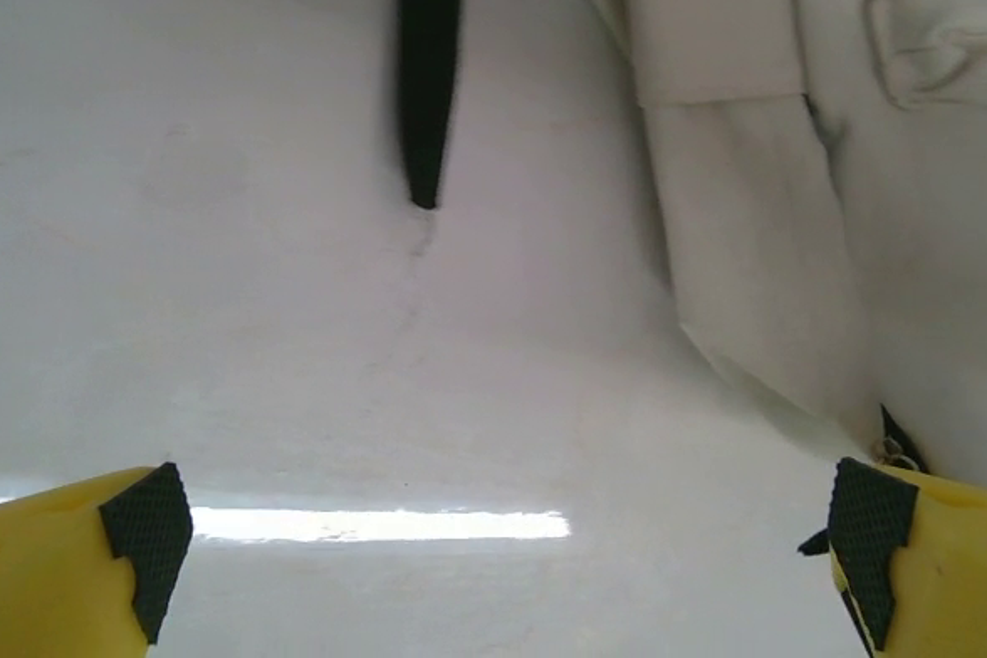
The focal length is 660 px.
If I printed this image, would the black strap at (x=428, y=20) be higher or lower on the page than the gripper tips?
Higher.
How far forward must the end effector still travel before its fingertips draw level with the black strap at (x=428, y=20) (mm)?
145 mm.
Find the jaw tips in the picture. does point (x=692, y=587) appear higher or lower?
Lower.
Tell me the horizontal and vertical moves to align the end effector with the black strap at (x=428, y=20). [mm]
23 mm left, 49 mm up.
